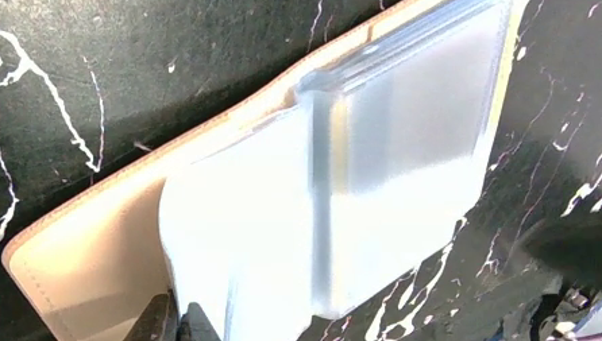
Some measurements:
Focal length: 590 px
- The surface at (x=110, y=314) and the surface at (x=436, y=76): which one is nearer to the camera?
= surface at (x=110, y=314)
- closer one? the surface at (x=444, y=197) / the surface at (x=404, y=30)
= surface at (x=404, y=30)
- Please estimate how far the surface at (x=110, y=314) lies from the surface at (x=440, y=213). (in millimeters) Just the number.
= 124
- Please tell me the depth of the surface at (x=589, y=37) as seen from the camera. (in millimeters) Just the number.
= 241
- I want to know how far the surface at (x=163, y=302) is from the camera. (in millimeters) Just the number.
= 129
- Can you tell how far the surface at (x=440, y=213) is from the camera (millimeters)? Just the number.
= 215
